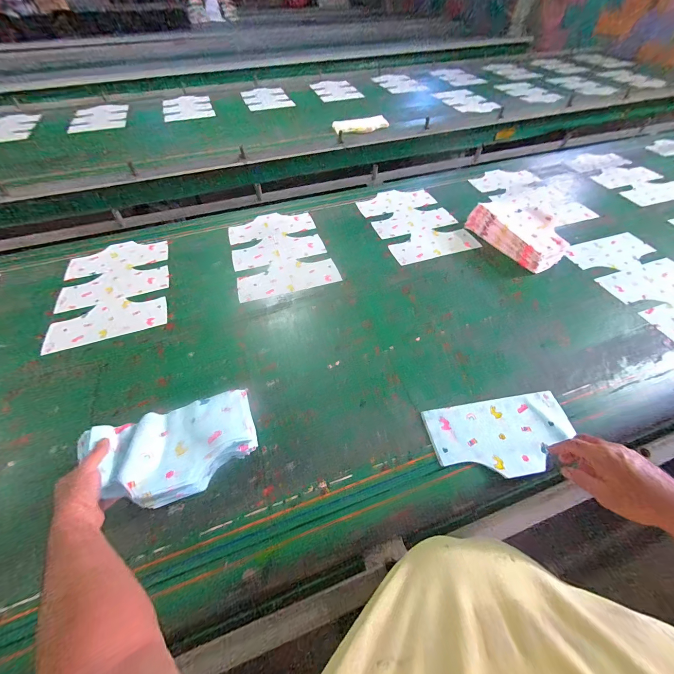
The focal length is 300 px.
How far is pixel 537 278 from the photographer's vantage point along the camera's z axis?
0.95 metres

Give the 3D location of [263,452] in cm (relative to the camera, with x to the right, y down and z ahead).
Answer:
(-15.2, 23.9, 62.0)

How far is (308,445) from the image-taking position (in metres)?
0.63

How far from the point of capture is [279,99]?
2.22 m

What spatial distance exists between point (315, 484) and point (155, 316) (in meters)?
0.66

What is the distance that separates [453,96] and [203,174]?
6.159 ft

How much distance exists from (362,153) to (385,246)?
105.9 cm

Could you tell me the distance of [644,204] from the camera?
1273 millimetres

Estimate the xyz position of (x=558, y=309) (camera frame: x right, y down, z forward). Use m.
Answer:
(0.659, -0.082, 0.890)

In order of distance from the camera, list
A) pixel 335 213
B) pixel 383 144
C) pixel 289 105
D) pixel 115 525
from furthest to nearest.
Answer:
pixel 289 105 > pixel 383 144 > pixel 335 213 > pixel 115 525

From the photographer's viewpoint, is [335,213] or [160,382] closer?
[160,382]

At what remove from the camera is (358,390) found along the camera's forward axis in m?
0.71

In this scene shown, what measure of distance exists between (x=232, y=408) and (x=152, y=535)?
25.1 centimetres

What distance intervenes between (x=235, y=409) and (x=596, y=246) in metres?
1.31

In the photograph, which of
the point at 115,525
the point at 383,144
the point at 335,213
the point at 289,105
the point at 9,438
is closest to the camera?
the point at 115,525

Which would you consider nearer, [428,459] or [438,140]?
[428,459]

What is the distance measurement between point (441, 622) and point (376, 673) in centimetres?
7.8

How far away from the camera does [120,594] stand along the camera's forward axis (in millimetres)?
359

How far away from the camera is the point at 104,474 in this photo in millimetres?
517

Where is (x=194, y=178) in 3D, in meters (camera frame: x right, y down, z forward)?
(-0.813, -0.905, 1.701)

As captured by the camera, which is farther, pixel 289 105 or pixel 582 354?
pixel 289 105

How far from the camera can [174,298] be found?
3.009ft

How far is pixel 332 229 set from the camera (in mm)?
1134
